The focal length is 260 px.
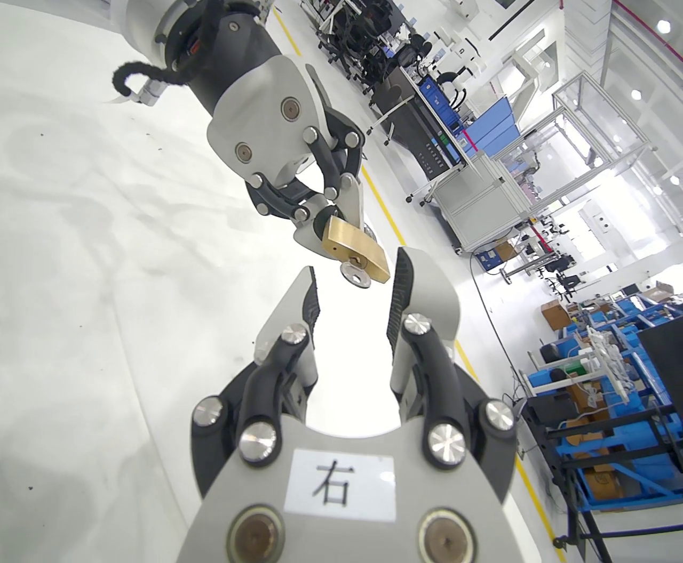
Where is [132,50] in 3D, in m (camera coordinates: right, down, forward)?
(-0.311, -0.320, 0.326)

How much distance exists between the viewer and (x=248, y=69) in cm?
12.7

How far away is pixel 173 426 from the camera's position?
7.02 inches

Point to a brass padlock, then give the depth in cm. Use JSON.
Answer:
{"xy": [357, 249], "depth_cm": 15.3}

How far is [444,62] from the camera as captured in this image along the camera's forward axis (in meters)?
3.323

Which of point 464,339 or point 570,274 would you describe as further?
point 570,274

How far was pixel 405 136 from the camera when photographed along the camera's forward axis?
285.8 centimetres

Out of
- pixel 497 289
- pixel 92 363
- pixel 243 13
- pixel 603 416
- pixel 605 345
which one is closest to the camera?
pixel 243 13

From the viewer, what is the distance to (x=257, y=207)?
0.171 m

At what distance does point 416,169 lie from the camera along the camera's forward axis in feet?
11.735

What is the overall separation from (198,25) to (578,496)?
318.7 centimetres

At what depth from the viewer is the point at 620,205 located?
4.358m

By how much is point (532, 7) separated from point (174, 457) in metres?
7.453

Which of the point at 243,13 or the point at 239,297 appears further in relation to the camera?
the point at 239,297

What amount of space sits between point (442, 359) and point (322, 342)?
0.778ft

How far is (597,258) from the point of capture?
4.763 m

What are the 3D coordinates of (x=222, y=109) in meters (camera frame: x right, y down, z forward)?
(-0.067, -0.088, 0.134)

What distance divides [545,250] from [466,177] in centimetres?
216.6
